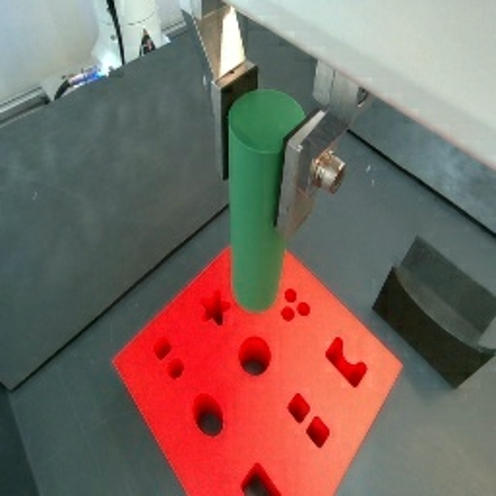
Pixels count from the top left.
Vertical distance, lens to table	36.7 centimeters.
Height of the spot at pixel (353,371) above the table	3.9 centimeters.
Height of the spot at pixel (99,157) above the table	11.3 centimeters.
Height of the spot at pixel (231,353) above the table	4.9 centimeters.
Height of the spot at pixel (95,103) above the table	15.1 centimeters.
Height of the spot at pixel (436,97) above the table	33.4 centimeters.
